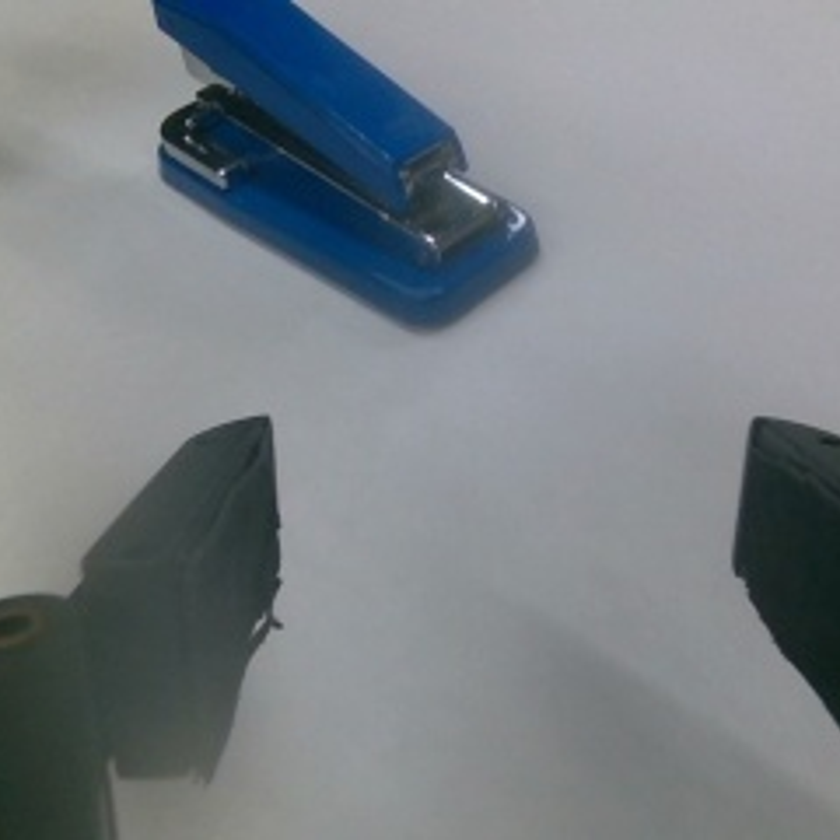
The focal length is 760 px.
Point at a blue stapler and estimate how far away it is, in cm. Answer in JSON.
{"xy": [302, 148], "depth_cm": 21.7}
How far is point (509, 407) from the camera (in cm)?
18.1
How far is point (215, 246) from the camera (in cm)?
23.0
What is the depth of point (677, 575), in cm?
14.9
